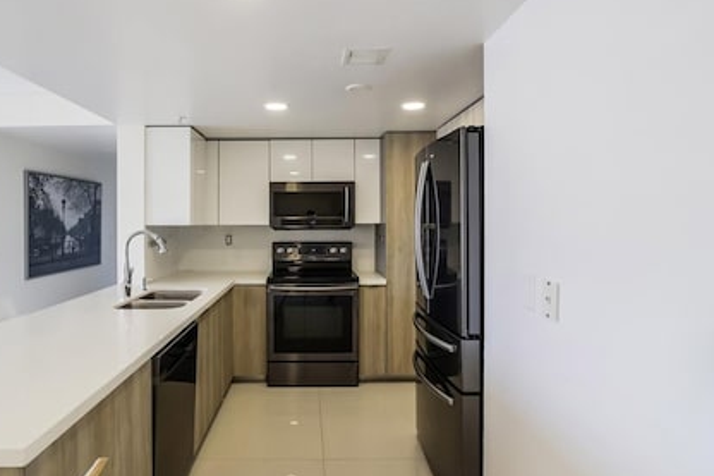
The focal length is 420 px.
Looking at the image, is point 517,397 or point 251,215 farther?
point 251,215

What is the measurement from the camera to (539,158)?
1.47 m

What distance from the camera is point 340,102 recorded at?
272 centimetres

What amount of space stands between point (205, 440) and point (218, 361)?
1.81 feet

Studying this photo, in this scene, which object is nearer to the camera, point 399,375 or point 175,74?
point 175,74

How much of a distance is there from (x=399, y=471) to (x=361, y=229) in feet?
7.55

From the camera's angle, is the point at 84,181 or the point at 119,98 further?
the point at 84,181

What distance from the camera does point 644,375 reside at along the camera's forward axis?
1061 millimetres

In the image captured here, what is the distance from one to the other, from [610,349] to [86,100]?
118 inches

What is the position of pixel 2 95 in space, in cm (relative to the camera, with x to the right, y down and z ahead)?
(-310, -124, 319)

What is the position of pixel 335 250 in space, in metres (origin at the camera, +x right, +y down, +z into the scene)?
(-0.24, 0.11, 4.06)

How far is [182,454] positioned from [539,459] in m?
1.66

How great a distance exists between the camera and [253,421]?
2945 mm

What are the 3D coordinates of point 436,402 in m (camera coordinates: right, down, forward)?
(0.39, 0.85, 2.29)

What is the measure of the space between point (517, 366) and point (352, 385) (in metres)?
2.26

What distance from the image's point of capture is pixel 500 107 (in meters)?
1.75

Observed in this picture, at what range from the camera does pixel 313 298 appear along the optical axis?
3.57 m

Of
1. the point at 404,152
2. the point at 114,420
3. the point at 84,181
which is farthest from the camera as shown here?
the point at 84,181

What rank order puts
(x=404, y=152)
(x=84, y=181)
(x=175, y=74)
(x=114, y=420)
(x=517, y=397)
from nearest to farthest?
(x=114, y=420) < (x=517, y=397) < (x=175, y=74) < (x=404, y=152) < (x=84, y=181)

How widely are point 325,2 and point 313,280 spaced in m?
2.55

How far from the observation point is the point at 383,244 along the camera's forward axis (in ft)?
13.0

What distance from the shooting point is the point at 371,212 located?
393 centimetres

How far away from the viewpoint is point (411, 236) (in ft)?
12.3
